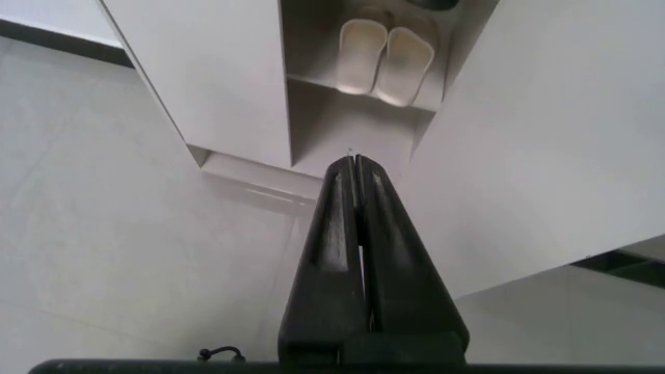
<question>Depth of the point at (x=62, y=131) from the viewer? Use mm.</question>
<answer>971</answer>
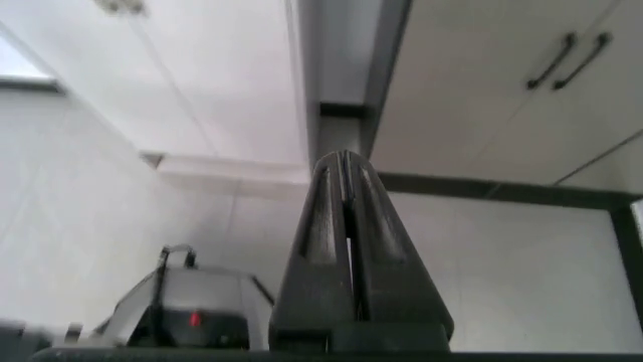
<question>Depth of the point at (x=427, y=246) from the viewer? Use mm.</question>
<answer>1065</answer>
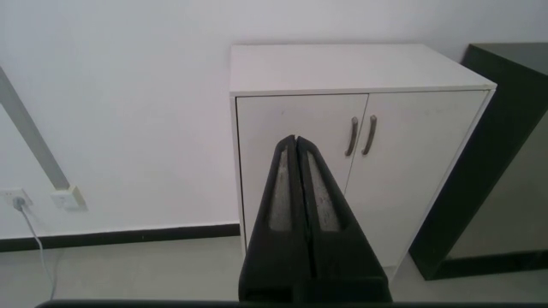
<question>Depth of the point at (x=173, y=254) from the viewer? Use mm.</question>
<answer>1035</answer>
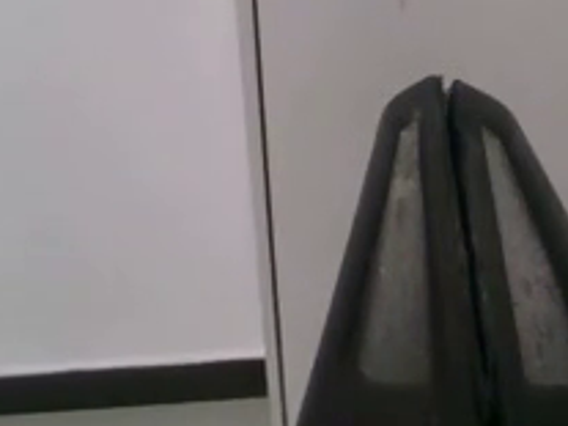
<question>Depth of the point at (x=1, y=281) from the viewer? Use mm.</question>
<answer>994</answer>
